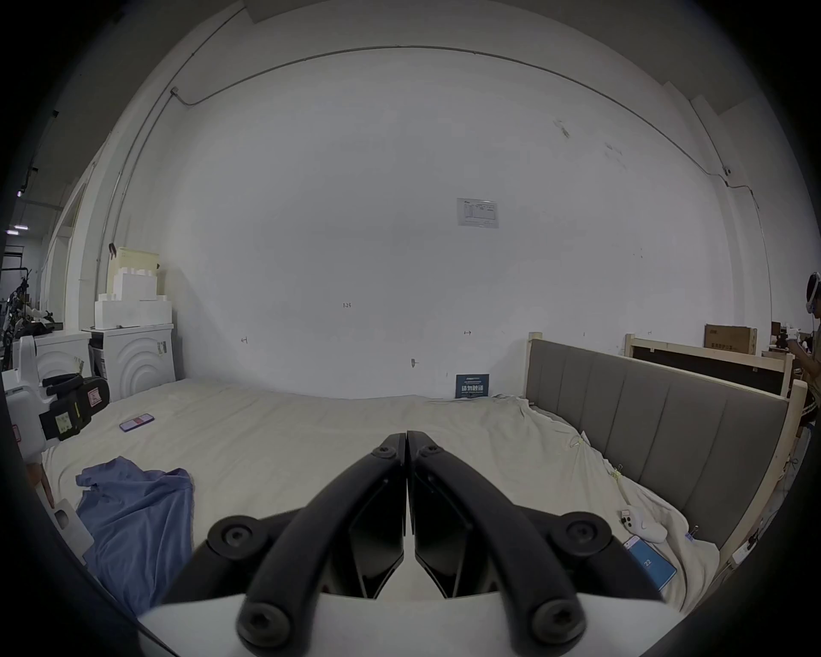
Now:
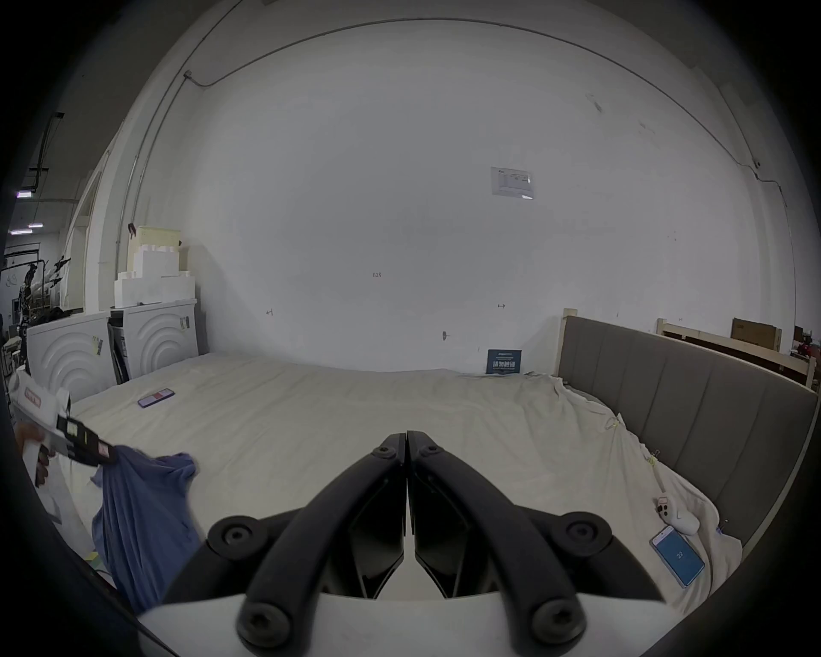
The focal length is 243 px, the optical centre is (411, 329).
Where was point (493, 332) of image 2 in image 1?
[461, 358]
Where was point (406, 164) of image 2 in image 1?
[376, 196]
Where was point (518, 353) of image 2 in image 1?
[486, 377]
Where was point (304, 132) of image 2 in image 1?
[280, 161]
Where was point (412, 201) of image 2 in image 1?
[381, 233]
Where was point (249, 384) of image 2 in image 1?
[226, 412]
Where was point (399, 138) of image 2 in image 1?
[370, 170]
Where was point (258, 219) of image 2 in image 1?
[234, 247]
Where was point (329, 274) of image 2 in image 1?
[302, 304]
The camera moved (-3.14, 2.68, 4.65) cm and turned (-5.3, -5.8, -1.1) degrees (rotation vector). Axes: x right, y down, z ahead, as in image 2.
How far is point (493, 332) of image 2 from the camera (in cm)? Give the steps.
Match in image 1: (461, 358)
Lens distortion: small
Corrected for the turn = (461, 358) rotated by (5.3, 5.8, 1.1) degrees = (486, 337)
Disparity in x = 486 − 493 = -7 px, too small to triangulate
Depth ≈ 115.9 cm
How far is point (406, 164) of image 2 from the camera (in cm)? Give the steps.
Match in image 1: (376, 196)
Lens distortion: too large to triangulate
Depth ≈ 106.4 cm
